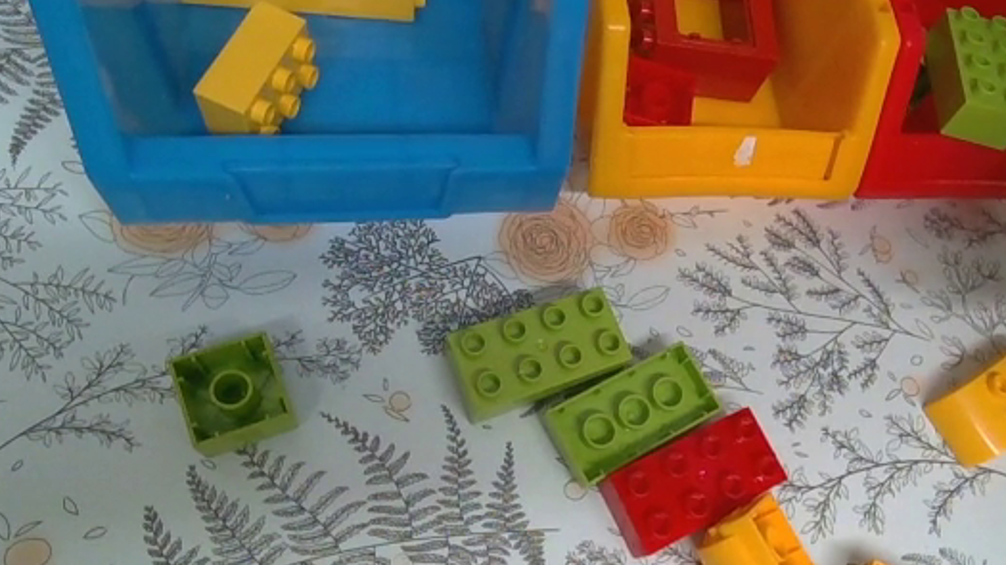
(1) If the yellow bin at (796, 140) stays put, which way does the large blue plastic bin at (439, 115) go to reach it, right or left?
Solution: right
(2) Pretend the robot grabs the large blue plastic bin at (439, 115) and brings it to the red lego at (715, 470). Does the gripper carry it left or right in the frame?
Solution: right
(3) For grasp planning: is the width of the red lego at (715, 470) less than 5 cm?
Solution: yes
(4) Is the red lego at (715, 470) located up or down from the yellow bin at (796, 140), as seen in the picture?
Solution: down
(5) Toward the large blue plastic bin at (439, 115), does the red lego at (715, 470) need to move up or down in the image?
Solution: up
